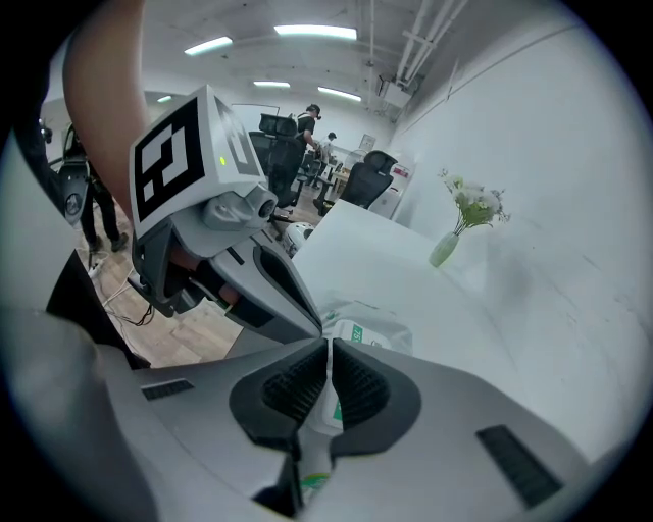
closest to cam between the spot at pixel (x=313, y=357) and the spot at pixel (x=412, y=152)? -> spot at pixel (x=313, y=357)
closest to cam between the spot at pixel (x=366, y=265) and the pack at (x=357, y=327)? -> pack at (x=357, y=327)
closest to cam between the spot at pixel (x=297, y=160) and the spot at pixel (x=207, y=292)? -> spot at pixel (x=207, y=292)
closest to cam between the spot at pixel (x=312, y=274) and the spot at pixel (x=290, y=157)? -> spot at pixel (x=312, y=274)
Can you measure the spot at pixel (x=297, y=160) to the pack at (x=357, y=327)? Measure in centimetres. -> 165.7
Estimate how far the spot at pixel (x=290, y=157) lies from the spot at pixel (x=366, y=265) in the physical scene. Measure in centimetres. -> 147.9
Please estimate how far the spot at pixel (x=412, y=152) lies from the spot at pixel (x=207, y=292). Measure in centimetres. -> 287.0
